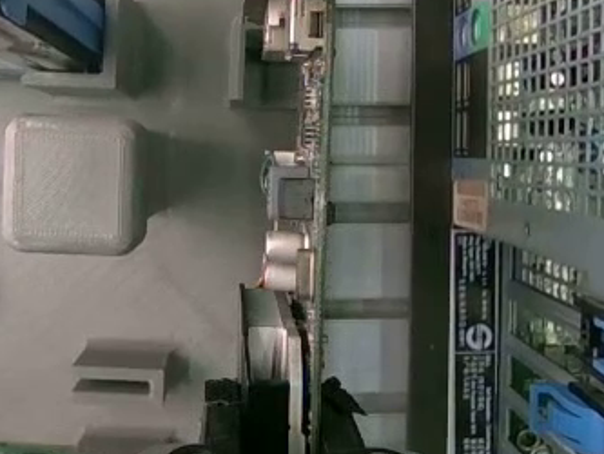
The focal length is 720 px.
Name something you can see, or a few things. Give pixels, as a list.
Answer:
- gpu (312, 158)

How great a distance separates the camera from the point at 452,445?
0.29 m

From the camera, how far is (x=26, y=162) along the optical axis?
14.4cm

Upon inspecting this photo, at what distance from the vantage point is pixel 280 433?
13.2 centimetres

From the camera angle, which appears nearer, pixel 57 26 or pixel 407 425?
pixel 57 26

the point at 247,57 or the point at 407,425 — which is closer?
the point at 247,57

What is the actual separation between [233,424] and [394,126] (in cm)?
19.3

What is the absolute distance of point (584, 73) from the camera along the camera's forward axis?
17.4 cm

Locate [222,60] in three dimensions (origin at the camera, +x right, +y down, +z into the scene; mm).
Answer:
(-32, -67, 283)

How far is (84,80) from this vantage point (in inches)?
9.48

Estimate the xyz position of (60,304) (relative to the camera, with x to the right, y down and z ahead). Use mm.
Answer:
(-98, 31, 287)

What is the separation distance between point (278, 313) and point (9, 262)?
0.18m

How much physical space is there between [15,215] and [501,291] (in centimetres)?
19.9

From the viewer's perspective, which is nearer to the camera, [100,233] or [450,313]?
[100,233]

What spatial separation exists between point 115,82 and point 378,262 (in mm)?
129

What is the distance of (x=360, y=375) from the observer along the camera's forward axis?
11.94 inches

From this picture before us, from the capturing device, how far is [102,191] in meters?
0.14

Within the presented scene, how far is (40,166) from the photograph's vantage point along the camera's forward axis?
144 mm
